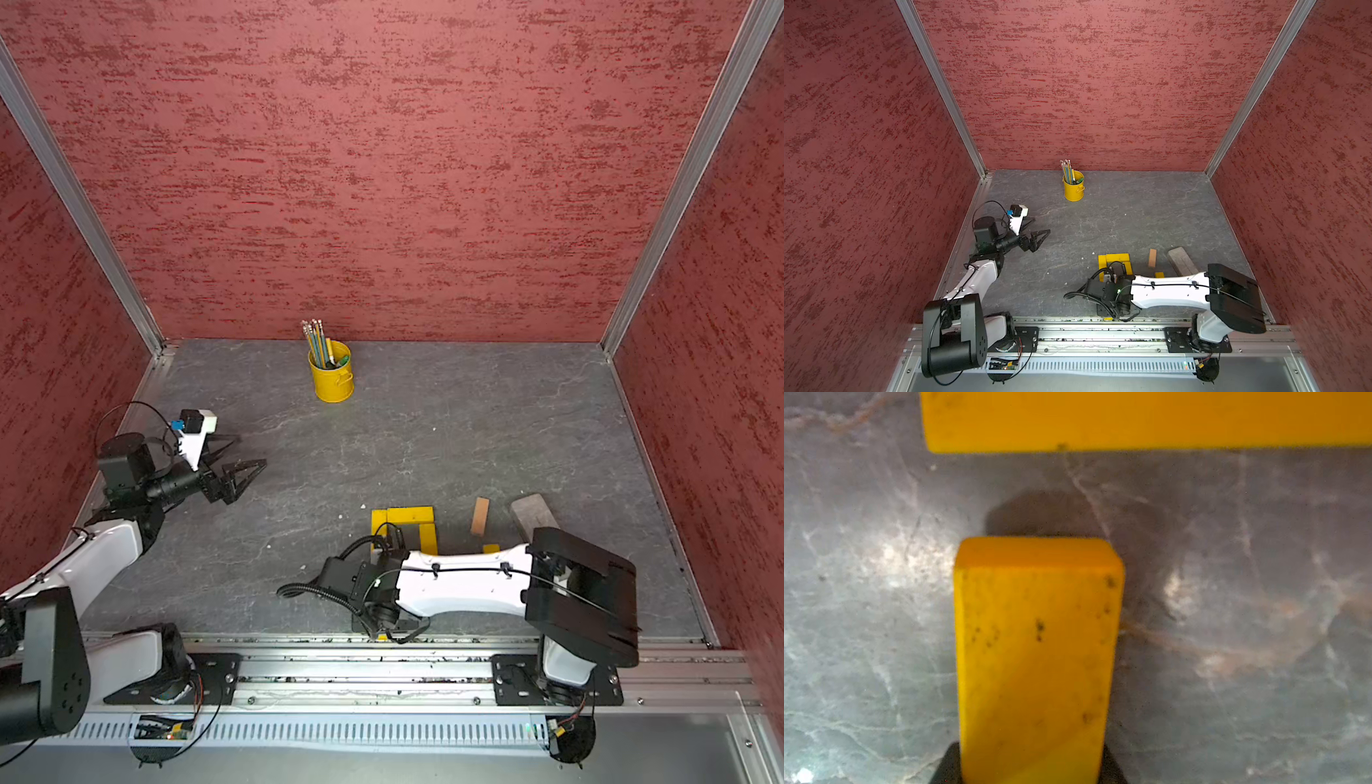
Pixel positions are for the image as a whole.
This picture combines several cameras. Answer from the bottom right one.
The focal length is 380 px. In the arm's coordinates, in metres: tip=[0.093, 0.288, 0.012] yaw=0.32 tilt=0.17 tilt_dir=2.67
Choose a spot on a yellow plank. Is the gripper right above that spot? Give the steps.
Yellow plank: at (1036, 644)
Spot straight below the gripper: (1026, 768)
Gap right in the image ≈ 0.003 m
Gap up in the image ≈ 0.041 m
Image right, in the arm's axes = (cos(yaw), sin(yaw)) = (cos(0.32), sin(0.32)) = (0.949, 0.315)
Image up, in the arm's axes = (-sin(yaw), cos(yaw)) = (-0.315, 0.949)
Move = gap right × image right + gap up × image up = 0.003 × (0.949, 0.315) + 0.041 × (-0.315, 0.949) = (-0.010, 0.040) m
Target = tip + move = (0.093, 0.288) + (-0.010, 0.040) = (0.083, 0.328) m
Length of the move = √((-0.010)² + 0.040²) = 0.041 m
Lined up (within 0.02 m)? 0.041 ≥ 0.02, so no
